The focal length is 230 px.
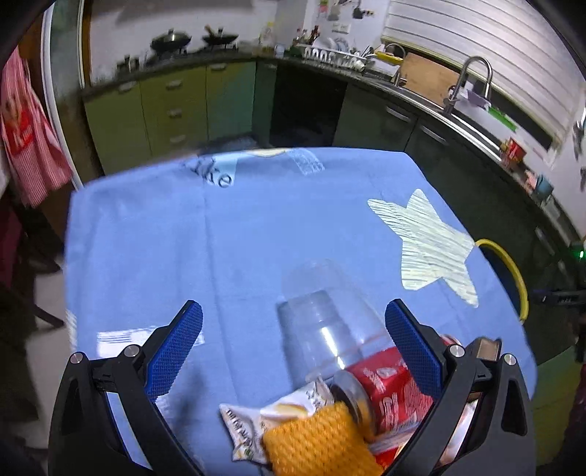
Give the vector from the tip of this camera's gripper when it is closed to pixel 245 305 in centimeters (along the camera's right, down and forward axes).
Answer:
(-4.2, 2.5, 7.1)

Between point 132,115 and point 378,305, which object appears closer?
point 378,305

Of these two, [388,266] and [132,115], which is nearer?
[388,266]

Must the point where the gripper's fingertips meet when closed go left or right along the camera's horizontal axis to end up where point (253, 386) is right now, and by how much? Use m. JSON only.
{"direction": "left", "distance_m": 0.031}

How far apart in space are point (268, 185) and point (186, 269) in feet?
0.532

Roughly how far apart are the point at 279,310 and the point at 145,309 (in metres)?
0.134

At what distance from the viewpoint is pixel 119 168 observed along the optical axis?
1216mm

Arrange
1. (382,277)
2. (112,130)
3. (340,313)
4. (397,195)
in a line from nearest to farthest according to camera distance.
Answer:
(340,313)
(382,277)
(397,195)
(112,130)

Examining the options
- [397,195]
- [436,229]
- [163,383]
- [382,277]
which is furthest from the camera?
[397,195]

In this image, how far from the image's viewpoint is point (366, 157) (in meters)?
0.377

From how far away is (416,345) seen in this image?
0.075m

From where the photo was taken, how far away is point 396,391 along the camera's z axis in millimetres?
104

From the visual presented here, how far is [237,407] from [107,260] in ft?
0.712

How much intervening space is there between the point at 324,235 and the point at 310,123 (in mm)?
1177

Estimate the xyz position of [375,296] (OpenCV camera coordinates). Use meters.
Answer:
(0.090, 0.058, 0.224)

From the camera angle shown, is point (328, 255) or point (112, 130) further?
point (112, 130)

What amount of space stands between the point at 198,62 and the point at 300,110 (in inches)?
31.25

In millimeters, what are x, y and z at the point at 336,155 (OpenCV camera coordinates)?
(78, -148, 361)

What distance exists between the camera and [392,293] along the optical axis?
9.03 inches

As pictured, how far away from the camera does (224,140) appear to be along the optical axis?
1.665 metres

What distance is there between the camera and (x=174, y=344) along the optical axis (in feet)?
0.258

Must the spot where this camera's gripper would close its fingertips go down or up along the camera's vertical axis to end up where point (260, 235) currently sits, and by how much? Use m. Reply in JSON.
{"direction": "up", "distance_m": 0.042}

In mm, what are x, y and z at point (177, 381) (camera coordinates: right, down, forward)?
(-96, 118, 146)

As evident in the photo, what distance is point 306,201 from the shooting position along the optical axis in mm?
301

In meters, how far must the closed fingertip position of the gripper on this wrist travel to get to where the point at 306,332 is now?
0.079

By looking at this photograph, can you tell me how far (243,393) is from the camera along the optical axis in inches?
5.94

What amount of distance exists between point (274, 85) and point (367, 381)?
1.641m
